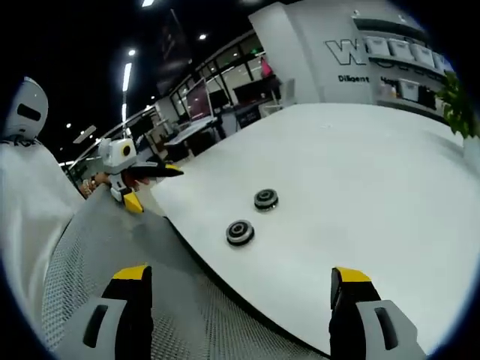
<question>Tell me the width of the small metal wheel @ 241,232 in the real world. Use cm. Roughly is fine. Leave out the unit.</question>
<answer>4</answer>
<question>The small metal wheel @ 241,232 — depth (cm)? Roughly is fine. Leave out the unit.</question>
<answer>23</answer>
